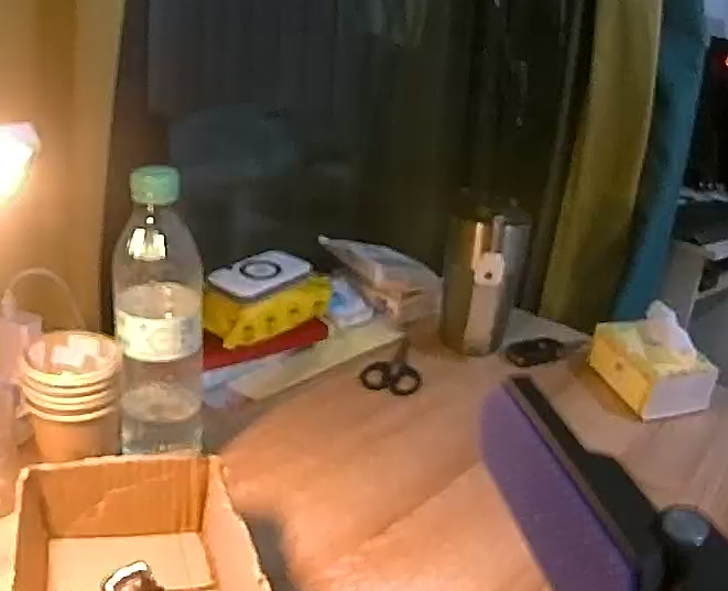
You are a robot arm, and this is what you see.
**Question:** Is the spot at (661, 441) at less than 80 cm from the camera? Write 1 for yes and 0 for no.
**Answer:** 1

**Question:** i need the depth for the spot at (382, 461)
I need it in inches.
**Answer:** roughly 21.9 in

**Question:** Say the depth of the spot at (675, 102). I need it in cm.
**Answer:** roughly 114.7 cm

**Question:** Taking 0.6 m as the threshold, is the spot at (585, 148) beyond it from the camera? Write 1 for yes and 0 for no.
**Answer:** 1

